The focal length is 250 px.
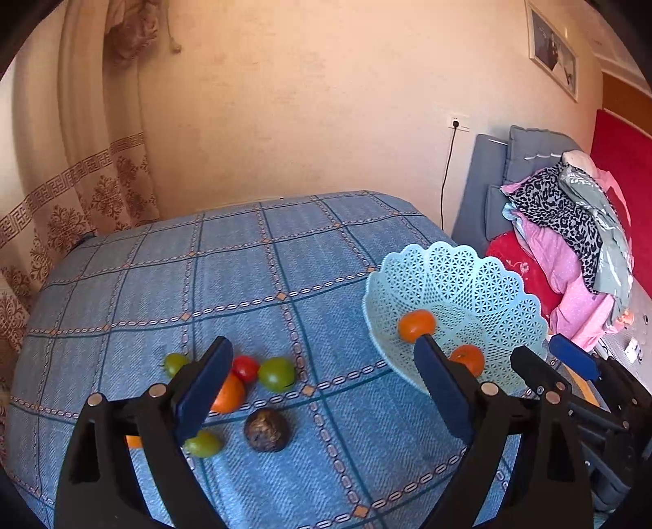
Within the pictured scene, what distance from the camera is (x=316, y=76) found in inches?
31.59

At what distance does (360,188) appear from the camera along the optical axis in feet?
3.879

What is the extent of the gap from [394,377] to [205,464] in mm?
198

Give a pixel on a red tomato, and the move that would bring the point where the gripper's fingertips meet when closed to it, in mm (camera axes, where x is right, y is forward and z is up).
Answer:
(245, 368), offset (-71, 80, -57)

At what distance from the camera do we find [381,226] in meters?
0.425

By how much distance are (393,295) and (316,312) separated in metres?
0.092

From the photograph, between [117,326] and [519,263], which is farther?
[519,263]

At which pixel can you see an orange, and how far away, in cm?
(230,395), 18.2 cm

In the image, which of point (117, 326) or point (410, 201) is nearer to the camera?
point (117, 326)

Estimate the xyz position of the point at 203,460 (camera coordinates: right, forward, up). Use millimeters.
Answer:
(-104, 150, -166)

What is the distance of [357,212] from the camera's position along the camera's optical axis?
1.559 feet

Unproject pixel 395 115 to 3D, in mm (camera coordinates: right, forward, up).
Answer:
(342, 985, 724)

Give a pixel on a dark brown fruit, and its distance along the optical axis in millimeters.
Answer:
[267,429], 165 millimeters

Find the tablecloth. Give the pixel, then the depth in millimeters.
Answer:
(163, 285), 305 millimeters

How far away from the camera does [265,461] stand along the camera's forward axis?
161mm

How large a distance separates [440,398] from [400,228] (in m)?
0.378

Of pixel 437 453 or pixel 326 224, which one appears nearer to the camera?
pixel 437 453

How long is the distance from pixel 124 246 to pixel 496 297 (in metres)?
0.622

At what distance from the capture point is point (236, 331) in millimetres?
266

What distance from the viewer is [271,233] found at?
1.373ft

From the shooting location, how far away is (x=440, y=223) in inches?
57.86
